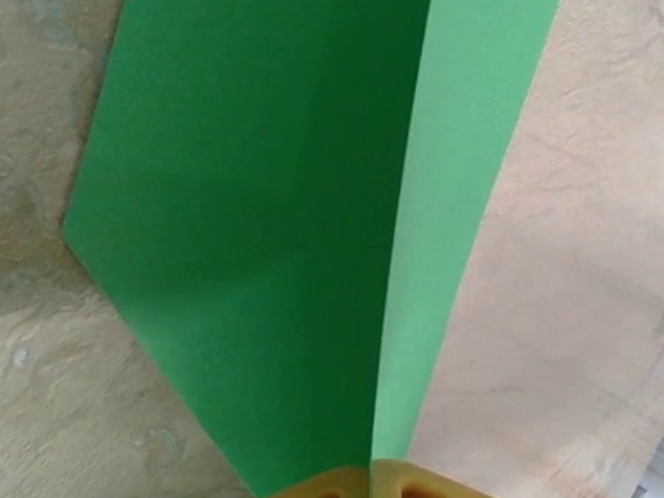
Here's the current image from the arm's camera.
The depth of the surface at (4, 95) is 8.4 cm.
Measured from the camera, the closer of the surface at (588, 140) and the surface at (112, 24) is the surface at (112, 24).
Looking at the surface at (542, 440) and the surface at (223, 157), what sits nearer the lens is the surface at (223, 157).
